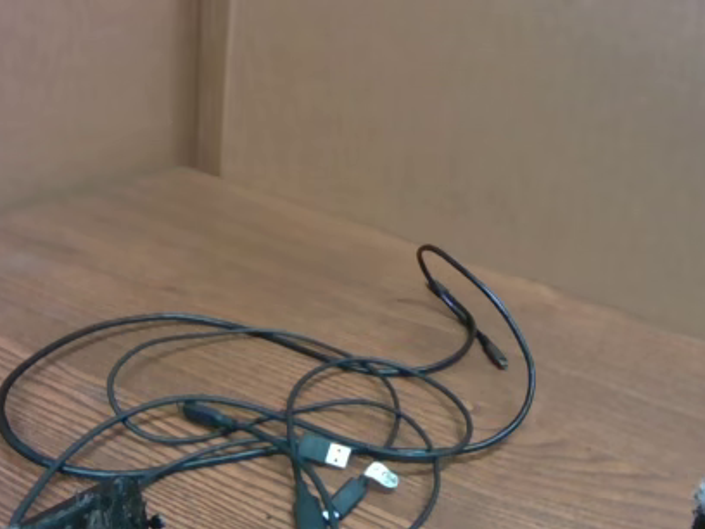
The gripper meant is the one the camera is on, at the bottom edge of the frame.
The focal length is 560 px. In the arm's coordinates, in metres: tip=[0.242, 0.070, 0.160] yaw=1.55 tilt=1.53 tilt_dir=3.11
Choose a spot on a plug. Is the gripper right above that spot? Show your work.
Plug: pixel (332, 453)
Where the gripper would land: below the image
Gap right in the image ≈ -0.022 m
Gap up in the image ≈ 0.183 m
Image right, in the arm's axes = (cos(yaw), sin(yaw)) = (cos(1.55), sin(1.55)) = (0.021, 1.000)
Image up, in the arm's axes = (-sin(yaw), cos(yaw)) = (-1.000, 0.021)
Move = gap right × image right + gap up × image up = -0.022 × (0.021, 1.000) + 0.183 × (-1.000, 0.021) = (-0.183, -0.018) m
New position = tip + move = (0.242, 0.070) + (-0.183, -0.018) = (0.059, 0.052) m
Distance to move = √((-0.183)² + (-0.018)²) = 0.184 m
Lined up (within 0.02 m)? 0.184 ≥ 0.02, so no
